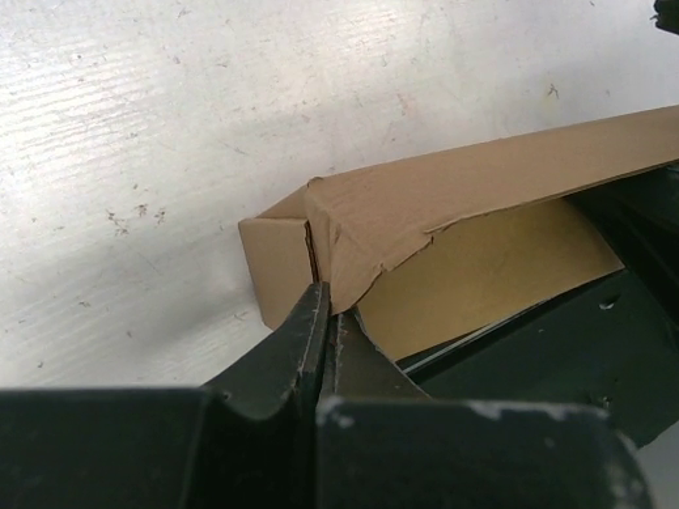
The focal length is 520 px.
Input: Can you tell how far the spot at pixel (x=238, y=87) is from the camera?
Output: 22.6 cm
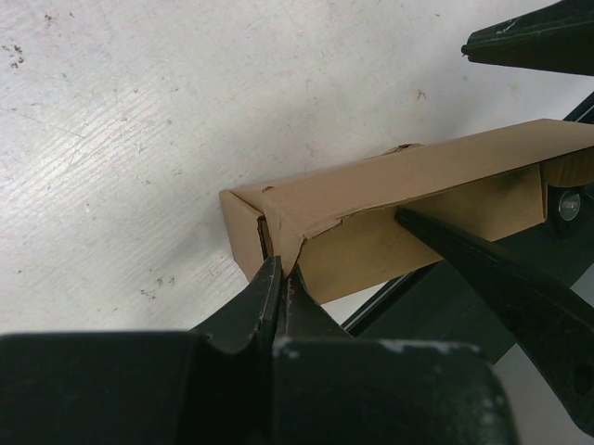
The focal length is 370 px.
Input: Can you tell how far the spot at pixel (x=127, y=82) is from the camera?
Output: 21.4 cm
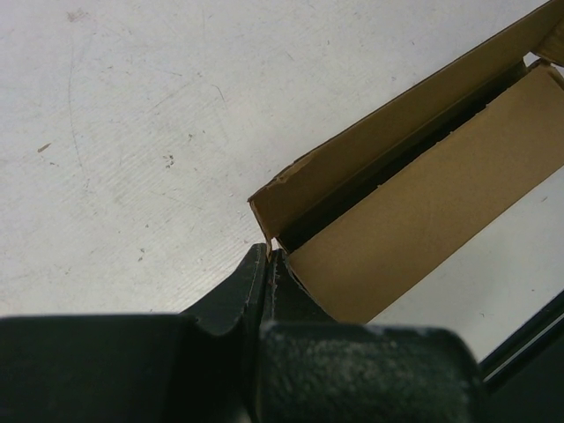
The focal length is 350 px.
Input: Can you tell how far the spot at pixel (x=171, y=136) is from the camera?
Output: 28.9 cm
